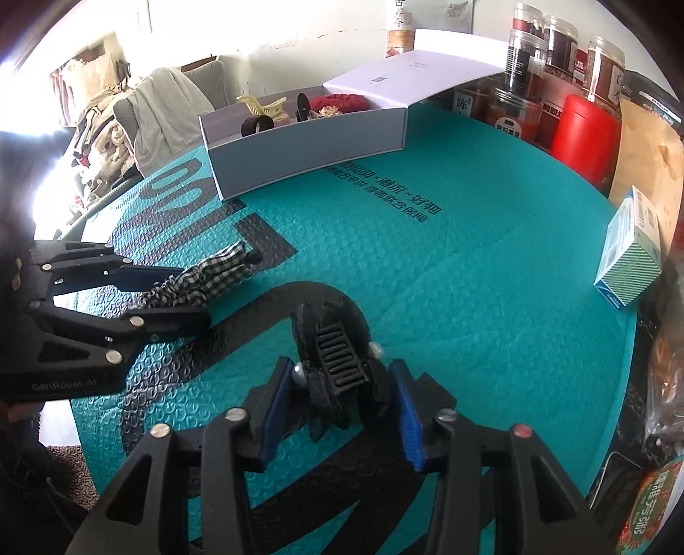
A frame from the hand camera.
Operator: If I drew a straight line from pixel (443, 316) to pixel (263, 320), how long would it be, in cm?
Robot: It comes to 10.2 centimeters.
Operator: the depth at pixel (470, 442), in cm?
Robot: I'd estimate 6.2 centimeters.
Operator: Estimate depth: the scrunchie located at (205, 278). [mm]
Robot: 144 millimeters from the camera.
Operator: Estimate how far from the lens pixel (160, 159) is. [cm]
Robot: 60.9 centimeters.
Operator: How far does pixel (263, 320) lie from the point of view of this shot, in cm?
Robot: The camera is 14.5 centimeters from pixel (263, 320).
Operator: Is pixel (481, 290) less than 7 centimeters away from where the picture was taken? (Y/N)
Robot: N.
